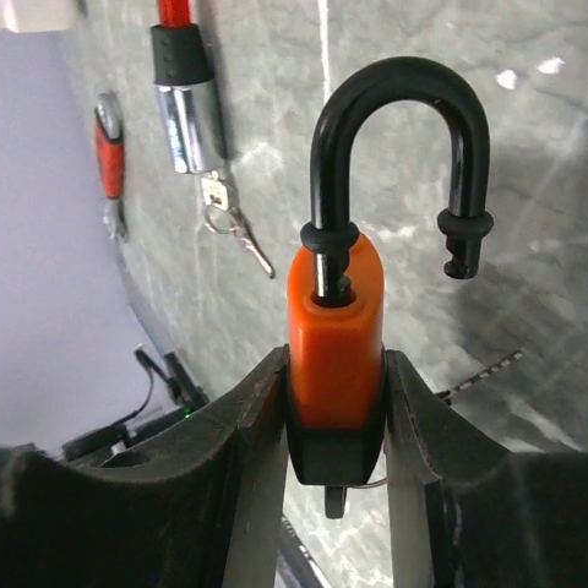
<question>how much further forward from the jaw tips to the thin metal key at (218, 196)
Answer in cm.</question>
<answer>12 cm</answer>
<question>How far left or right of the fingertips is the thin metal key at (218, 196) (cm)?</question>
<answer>6 cm left</answer>
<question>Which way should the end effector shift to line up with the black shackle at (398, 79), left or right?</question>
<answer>right</answer>
